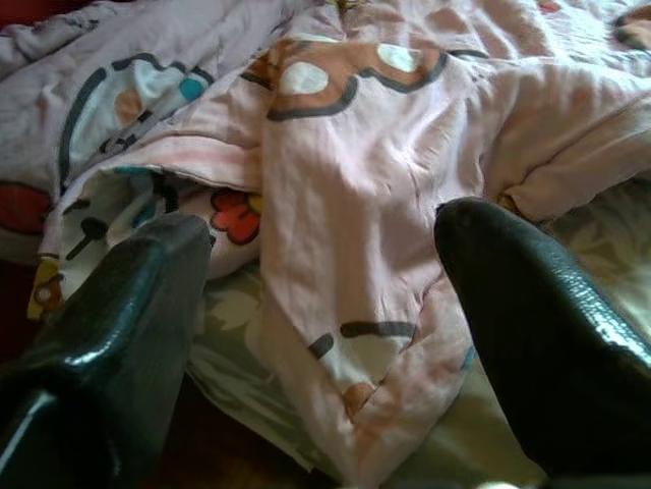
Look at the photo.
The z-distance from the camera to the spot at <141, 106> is 15.7 inches.
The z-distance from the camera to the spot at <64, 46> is 16.1 inches.
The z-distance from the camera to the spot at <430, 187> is 11.7 inches.
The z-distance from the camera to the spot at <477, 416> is 10.4 inches.
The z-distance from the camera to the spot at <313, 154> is 11.4 inches.
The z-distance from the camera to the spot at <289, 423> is 14.7 inches.
